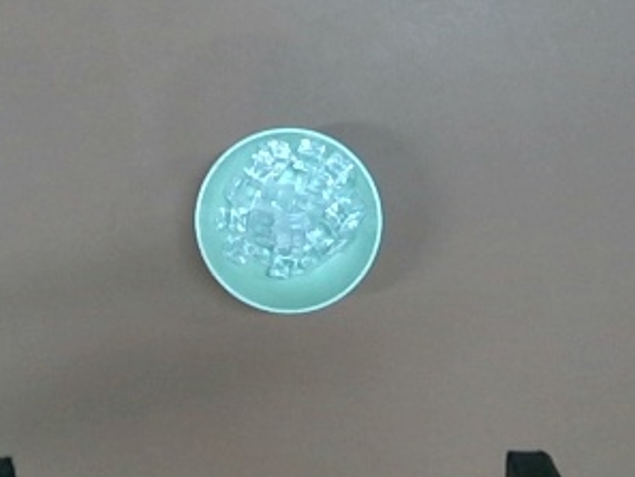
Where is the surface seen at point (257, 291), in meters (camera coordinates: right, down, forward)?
(-0.045, 0.039, 0.632)

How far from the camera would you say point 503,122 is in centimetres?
63.6

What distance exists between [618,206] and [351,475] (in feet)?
0.992

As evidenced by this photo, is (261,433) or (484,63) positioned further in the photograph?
(261,433)

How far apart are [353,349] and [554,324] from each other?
160mm

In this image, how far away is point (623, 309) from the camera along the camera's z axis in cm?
65.8

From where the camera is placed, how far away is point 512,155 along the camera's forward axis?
0.640 metres

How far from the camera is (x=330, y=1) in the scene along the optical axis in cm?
62.5

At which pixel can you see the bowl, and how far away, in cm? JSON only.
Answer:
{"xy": [217, 259], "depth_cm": 62.8}

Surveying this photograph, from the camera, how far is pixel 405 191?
0.646 m

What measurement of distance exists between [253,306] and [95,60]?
0.746ft

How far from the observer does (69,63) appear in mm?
637

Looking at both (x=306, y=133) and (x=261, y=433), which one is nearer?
(x=306, y=133)

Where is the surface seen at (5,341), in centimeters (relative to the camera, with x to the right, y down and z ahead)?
(-25.1, 8.2, 67.3)

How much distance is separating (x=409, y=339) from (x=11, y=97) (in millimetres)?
367

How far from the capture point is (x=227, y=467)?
687 mm

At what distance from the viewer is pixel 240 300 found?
66.4cm
